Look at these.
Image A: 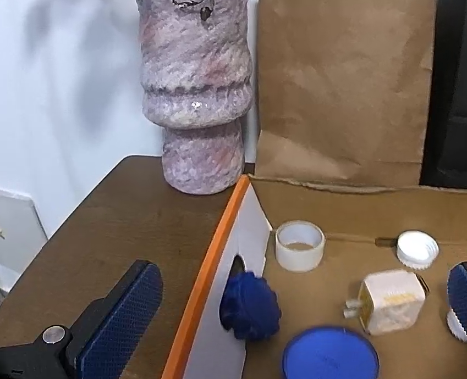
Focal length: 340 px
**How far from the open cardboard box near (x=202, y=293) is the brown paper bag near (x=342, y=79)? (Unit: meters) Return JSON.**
{"answer_m": 0.267}

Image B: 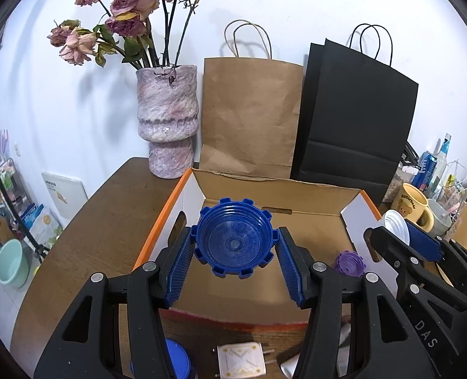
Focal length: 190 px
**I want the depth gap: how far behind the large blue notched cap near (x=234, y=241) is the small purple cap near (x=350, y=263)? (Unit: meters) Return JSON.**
{"answer_m": 0.100}

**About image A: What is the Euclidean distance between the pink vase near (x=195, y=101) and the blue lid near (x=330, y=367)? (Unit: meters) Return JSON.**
{"answer_m": 0.270}

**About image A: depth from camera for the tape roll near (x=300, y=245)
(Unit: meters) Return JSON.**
{"answer_m": 0.309}

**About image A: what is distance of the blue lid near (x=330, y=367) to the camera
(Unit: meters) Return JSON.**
{"answer_m": 0.200}

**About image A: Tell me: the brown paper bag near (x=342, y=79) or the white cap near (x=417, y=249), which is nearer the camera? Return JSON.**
{"answer": "white cap"}

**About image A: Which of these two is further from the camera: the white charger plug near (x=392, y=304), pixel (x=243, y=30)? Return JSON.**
{"answer": "pixel (x=243, y=30)"}

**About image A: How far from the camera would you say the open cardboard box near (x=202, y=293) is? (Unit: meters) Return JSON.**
{"answer_m": 0.200}

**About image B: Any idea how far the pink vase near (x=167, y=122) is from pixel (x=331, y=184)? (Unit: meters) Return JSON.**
{"answer_m": 0.347}

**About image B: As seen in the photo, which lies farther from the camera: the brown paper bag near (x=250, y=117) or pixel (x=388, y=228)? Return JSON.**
{"answer": "brown paper bag near (x=250, y=117)"}

